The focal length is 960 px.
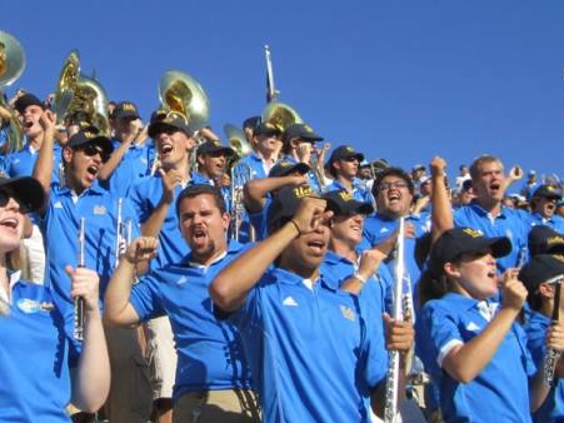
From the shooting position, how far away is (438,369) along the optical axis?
4570 millimetres

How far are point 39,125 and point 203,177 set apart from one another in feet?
4.79

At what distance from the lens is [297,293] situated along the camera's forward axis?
4.13m

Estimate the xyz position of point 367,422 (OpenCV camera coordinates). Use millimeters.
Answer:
(350, 875, 4057)

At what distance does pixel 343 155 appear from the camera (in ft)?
30.7

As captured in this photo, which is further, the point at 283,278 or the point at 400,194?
the point at 400,194

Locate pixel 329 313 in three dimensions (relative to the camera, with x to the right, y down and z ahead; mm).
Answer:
(201, 436, 4161)

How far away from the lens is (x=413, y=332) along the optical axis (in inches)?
166

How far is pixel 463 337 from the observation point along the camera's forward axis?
4.58m

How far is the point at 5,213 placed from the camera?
3.49 meters

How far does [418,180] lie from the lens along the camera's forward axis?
18375 millimetres

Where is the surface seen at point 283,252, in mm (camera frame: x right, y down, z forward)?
(3, 177, 4222)

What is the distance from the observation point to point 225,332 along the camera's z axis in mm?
4804

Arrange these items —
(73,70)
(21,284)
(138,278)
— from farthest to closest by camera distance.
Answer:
(73,70) > (138,278) > (21,284)

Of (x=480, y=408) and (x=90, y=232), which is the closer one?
(x=480, y=408)

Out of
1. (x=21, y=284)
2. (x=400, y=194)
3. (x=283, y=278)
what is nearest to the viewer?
(x=21, y=284)

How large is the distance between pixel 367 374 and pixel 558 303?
166 cm

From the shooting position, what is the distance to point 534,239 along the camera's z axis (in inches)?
262

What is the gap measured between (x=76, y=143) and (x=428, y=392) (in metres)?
3.02

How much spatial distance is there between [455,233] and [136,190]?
2.83 metres

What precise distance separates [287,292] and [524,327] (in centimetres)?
177

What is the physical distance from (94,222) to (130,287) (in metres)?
1.82

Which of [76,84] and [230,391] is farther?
[76,84]
